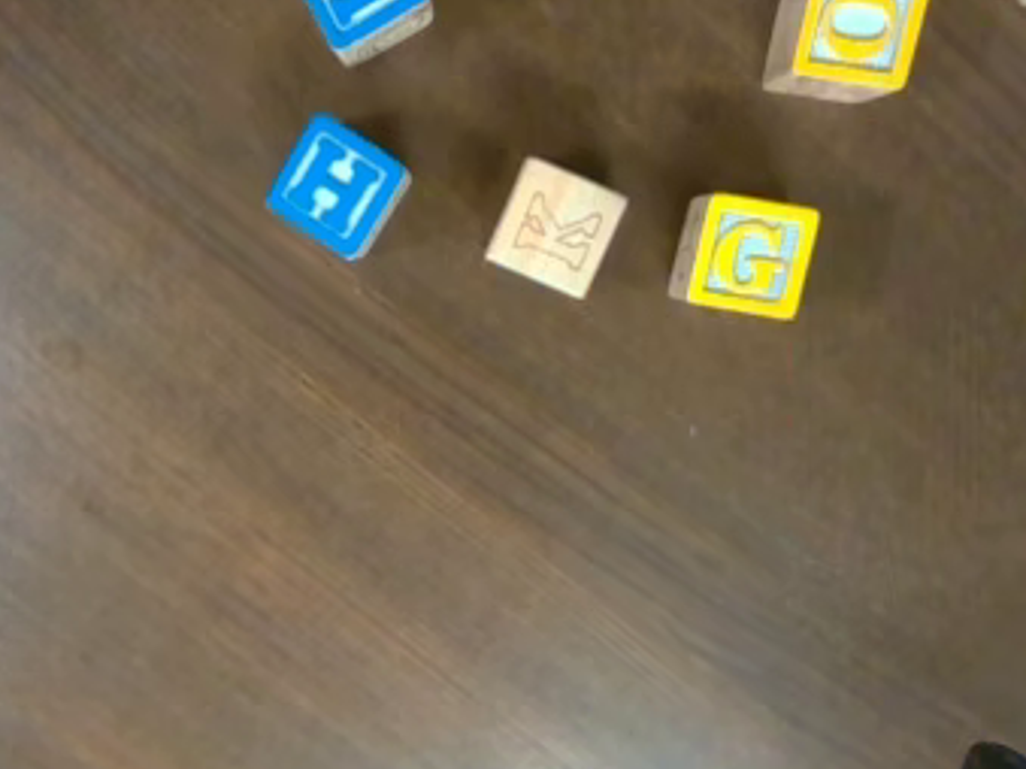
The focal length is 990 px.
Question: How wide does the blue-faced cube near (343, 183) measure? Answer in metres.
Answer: 0.031 metres

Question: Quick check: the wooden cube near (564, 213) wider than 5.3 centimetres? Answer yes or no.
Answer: no

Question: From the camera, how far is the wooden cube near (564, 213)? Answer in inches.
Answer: 10.8 inches

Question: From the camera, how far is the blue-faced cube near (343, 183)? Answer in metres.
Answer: 0.277 metres

